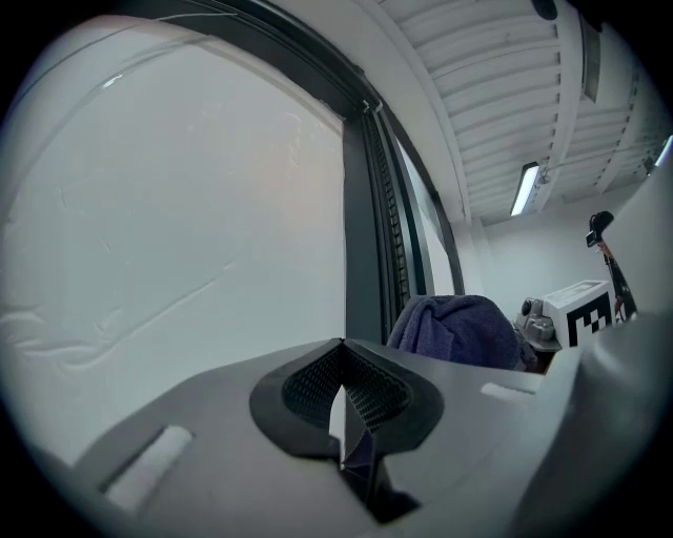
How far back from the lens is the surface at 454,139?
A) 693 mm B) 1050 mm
B
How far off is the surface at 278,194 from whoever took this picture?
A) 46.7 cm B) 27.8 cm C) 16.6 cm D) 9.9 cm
C
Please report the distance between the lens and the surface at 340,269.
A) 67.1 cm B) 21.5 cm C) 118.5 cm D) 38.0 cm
B
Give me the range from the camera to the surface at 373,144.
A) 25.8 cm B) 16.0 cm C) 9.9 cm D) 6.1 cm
A
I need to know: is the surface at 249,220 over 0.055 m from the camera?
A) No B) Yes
B
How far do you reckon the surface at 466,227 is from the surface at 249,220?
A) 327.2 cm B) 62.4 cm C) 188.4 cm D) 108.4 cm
A
